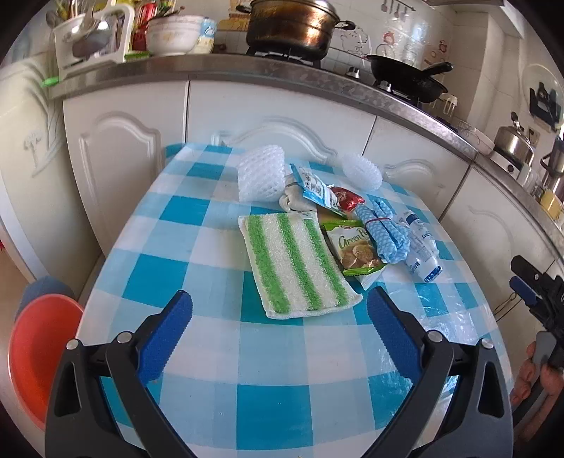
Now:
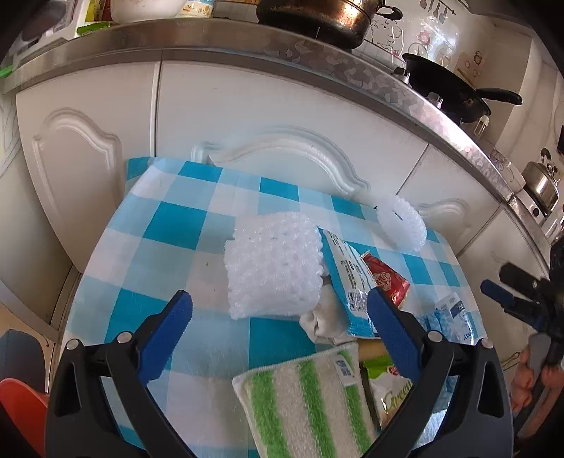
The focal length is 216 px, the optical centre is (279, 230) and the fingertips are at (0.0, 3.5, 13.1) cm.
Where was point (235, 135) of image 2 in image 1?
[240, 125]
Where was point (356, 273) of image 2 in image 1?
[312, 177]
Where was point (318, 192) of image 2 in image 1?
[299, 159]
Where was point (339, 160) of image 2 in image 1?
[312, 137]
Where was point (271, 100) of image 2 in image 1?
[261, 101]
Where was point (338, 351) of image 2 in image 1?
[302, 212]
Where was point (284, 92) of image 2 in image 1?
[269, 95]
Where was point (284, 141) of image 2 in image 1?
[272, 127]
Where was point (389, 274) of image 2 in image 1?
[346, 192]
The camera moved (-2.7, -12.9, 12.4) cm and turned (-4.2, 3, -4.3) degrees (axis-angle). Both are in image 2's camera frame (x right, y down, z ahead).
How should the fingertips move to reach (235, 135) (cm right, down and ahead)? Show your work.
In image 1: (240, 125)
Lens distortion: too large to triangulate
Estimated depth ≈ 26.6 cm
Right of the camera ≈ -5.8 cm
Down from the camera ≈ -12.8 cm
From the fingertips = (right, down, depth) - fingertips = (-5.8, -12.8, 26.6) - (0.0, 3.5, 13.1) = (-5.8, -16.3, 13.5) cm
Is that point where the fingertips would close? no
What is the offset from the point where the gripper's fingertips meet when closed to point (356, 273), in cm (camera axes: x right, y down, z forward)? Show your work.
In image 1: (312, 177)
Lens distortion: small
Corrected for the turn = (312, 177) rotated by (4.2, -3, 4.3) degrees = (306, 163)
Disparity in y = 163 - 273 = -110 px
Pixels from centre = 163 - 230 = -67 px
Depth = (focal length * move down - pixels from centre * move ahead) / disparity = (216 * (-12.9) - (-67) * 12.4) / (-110) = (-2786.4 - (-830.8)) / (-110) = -1955.6 / (-110) = 17.8 cm
Right of the camera ≈ 6.8 cm
Down from the camera ≈ 3.7 cm
From the fingertips = (right, down, depth) - fingertips = (6.8, 3.7, 17.8) - (0.0, 3.5, 13.1) = (6.8, 0.2, 4.7) cm
Is that point where the fingertips would close? no
